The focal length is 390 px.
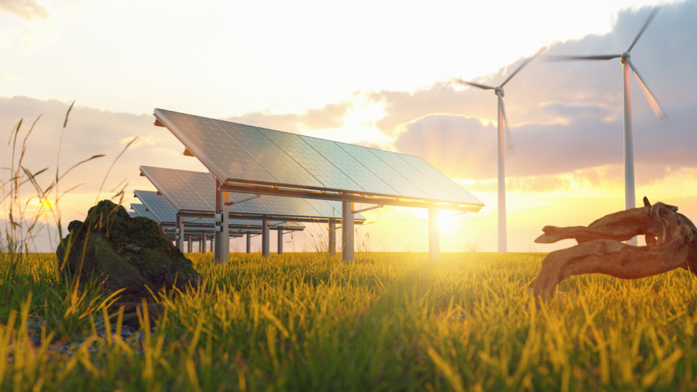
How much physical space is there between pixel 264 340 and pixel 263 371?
605mm

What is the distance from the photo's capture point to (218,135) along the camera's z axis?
35.4 feet

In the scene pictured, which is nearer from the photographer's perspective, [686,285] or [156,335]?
[156,335]

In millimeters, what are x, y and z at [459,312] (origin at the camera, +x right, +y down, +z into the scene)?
(1291, 1363, 4535)

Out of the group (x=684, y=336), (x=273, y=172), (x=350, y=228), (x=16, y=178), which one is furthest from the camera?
(x=350, y=228)

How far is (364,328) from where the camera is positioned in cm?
307

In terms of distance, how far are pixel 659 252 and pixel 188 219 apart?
70.2 feet

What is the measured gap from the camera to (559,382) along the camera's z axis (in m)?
2.22

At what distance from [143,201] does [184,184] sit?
511 centimetres

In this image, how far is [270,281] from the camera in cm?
623

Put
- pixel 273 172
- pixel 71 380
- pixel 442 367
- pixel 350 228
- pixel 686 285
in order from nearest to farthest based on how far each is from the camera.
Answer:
pixel 442 367
pixel 71 380
pixel 686 285
pixel 273 172
pixel 350 228

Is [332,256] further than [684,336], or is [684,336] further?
[332,256]

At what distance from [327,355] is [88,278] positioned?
403 centimetres

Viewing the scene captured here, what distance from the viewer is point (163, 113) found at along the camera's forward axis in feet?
33.1

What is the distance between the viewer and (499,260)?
38.2 feet

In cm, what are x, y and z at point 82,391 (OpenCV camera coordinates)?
(-156, 115, 228)

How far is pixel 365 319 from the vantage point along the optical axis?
3301 millimetres

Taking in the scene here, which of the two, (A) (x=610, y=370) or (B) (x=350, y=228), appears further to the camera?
(B) (x=350, y=228)

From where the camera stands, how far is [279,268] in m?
7.95

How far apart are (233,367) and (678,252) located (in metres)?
5.70

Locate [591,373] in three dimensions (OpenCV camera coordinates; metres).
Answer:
(1.49, 1.09, 2.38)

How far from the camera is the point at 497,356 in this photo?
8.86ft

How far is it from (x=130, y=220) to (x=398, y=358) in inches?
197
